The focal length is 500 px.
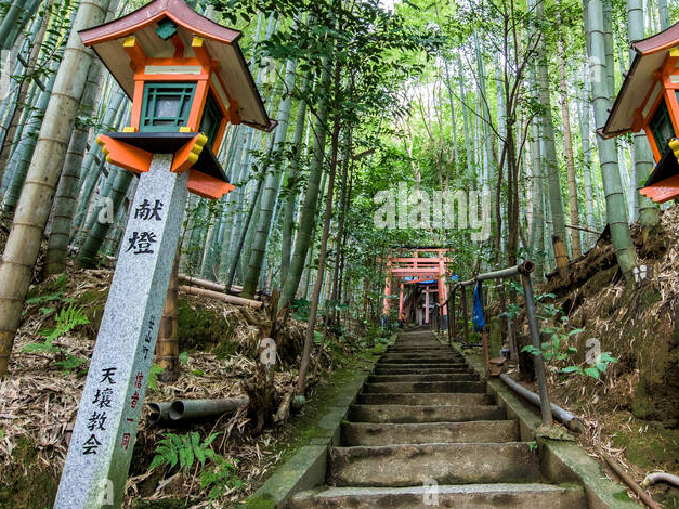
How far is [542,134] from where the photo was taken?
6.91 meters

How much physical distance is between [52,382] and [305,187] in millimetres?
2814

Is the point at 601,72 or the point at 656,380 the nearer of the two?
the point at 656,380

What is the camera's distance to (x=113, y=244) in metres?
7.55

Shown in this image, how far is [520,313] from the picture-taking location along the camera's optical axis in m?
4.89

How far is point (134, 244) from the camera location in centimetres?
243

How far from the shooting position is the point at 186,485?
2.86 meters

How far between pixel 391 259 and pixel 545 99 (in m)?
10.2

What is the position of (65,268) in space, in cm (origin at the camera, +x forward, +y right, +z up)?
(457, -212, -12)

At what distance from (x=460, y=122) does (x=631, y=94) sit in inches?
509

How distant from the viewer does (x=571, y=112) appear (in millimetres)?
8602

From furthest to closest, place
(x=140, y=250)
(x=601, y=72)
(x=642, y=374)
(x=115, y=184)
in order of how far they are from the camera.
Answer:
1. (x=115, y=184)
2. (x=601, y=72)
3. (x=642, y=374)
4. (x=140, y=250)

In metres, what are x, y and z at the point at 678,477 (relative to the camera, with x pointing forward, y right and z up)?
(2.33, 1.81, -1.18)

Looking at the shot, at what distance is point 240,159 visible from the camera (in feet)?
30.0

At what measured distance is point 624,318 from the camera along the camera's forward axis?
337 centimetres

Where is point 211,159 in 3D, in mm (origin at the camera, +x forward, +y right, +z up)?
(2720, -595, 478)

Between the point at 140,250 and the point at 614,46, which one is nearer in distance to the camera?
the point at 140,250

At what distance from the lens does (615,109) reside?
2.61 meters

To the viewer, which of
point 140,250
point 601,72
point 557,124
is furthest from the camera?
point 557,124

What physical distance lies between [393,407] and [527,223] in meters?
4.60

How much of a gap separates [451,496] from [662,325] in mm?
1749

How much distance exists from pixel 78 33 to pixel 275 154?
1.97 meters

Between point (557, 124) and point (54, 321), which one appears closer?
point (54, 321)
